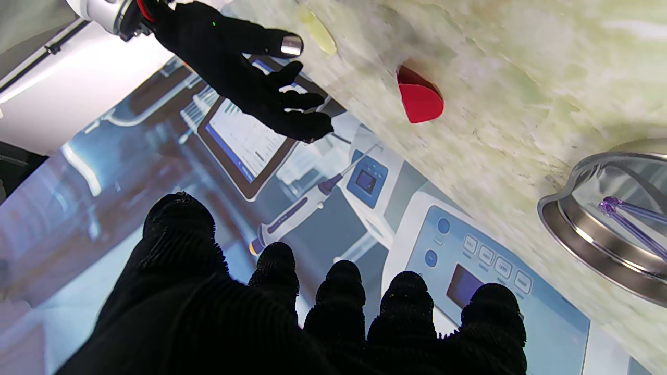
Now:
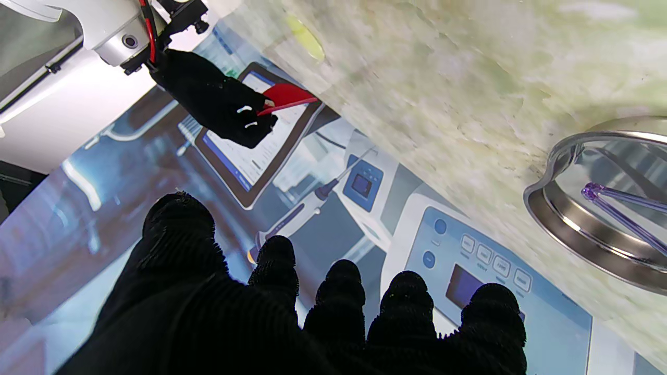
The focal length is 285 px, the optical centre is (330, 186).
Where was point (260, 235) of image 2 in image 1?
[263, 228]
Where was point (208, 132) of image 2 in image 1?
[211, 120]
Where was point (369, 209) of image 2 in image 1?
[372, 206]
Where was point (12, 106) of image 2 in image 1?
[11, 86]
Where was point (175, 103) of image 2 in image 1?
[177, 89]
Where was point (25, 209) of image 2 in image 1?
[24, 191]
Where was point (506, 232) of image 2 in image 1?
[511, 235]
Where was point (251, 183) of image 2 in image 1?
[254, 175]
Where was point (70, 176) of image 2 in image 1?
[70, 160]
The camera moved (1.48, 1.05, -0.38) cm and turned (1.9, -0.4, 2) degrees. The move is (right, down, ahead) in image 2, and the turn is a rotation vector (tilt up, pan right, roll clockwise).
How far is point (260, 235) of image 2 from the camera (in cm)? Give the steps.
Match in image 1: (263, 228)
Lens distortion: small
With the camera's turn undone = (263, 228) rotated by (-1.9, 0.4, -2) degrees = (266, 240)
Parallax in x = 266 - 260 = 6 px, too small to triangulate
Depth ≈ 74.7 cm
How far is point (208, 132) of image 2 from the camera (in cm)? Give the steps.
Match in image 1: (211, 120)
Lens distortion: small
With the camera's turn undone = (211, 120) rotated by (-1.9, 0.4, -2) degrees = (212, 134)
Parallax in x = 212 - 208 = 4 px, too small to triangulate
Depth ≈ 94.9 cm
